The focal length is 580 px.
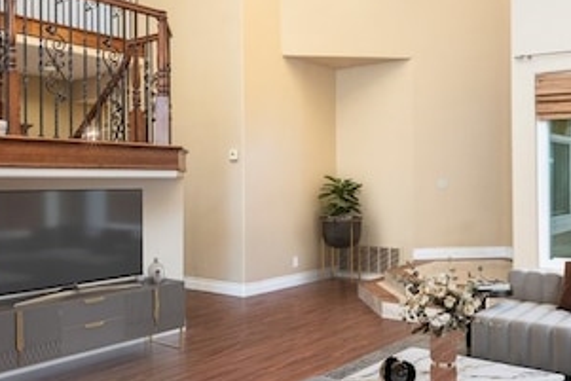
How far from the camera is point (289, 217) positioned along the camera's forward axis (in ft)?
25.0

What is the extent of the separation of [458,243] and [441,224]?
355 millimetres

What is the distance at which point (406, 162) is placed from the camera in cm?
781

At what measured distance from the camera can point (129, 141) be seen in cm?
504

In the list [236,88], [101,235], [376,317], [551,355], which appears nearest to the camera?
[551,355]

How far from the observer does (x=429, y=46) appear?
7.74m

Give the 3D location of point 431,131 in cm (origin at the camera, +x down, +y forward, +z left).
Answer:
(-79, 781, -199)

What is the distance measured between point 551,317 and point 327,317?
238cm

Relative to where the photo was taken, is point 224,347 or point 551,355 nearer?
point 551,355

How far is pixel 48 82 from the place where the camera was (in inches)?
322

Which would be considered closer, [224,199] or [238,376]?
[238,376]

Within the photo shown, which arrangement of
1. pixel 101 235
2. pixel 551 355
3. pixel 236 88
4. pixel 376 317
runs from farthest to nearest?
pixel 236 88 → pixel 376 317 → pixel 101 235 → pixel 551 355

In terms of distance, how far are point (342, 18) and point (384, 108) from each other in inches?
52.8

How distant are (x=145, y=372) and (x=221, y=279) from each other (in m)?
2.98

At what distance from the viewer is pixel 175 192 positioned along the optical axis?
532 centimetres

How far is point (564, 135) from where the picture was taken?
515cm

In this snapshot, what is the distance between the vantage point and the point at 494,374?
106 inches

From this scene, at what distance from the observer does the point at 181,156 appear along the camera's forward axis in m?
5.03

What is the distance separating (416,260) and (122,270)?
4343 mm

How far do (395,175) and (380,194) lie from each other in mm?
343

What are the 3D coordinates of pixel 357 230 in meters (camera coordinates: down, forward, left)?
(0.54, 7.81, -0.99)

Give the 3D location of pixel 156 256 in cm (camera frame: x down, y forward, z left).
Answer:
(60, 521, 114)

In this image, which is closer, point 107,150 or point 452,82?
point 107,150
